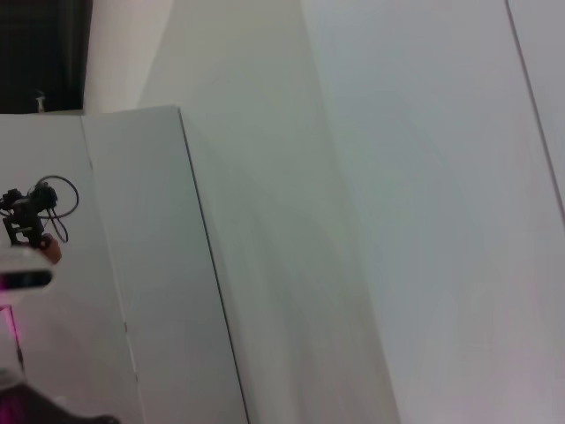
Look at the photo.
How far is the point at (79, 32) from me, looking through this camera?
~3.28 metres
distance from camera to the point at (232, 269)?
~1.71 metres
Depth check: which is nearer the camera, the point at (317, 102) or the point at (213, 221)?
the point at (317, 102)
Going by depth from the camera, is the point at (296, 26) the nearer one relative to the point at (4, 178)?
yes
